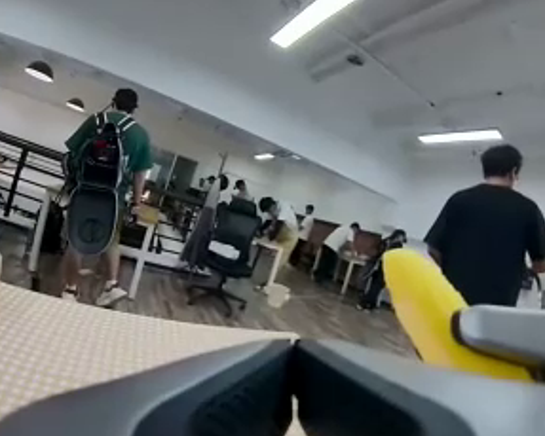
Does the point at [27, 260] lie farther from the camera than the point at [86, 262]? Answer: Nope
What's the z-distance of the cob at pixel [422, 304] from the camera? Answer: 0.18 m
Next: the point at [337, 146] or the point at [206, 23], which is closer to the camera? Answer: The point at [206, 23]
